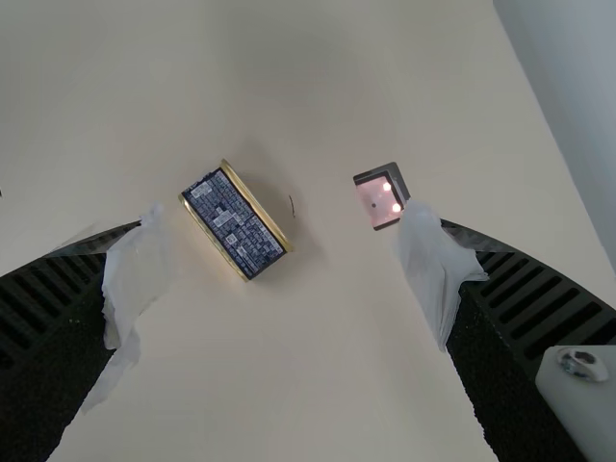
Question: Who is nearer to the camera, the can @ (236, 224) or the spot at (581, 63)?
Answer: The can @ (236, 224)

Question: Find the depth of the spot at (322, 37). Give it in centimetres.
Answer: About 40.9 centimetres

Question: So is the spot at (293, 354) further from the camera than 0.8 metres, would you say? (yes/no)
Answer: No

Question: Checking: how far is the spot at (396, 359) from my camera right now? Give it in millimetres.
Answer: About 369 millimetres

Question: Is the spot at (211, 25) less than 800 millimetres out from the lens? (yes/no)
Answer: Yes

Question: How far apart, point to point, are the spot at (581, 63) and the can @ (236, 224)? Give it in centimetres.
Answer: About 41.8 centimetres

